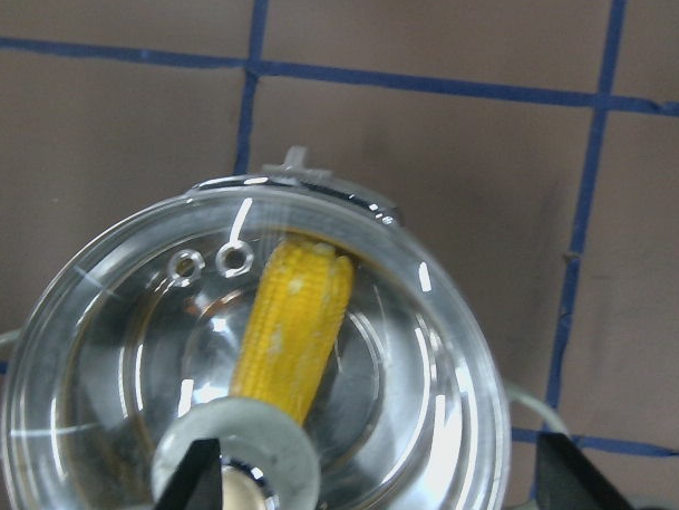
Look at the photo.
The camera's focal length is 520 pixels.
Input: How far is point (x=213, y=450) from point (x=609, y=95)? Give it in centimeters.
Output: Roughly 34cm
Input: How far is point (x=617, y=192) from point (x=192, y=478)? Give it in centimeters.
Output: Roughly 34cm
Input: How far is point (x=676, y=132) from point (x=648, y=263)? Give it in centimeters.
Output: Roughly 9cm
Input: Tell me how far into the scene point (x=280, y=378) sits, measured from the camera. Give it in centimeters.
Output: Roughly 28cm
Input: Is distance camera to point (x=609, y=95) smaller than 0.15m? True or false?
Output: False
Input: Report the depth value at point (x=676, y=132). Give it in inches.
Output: Roughly 14in
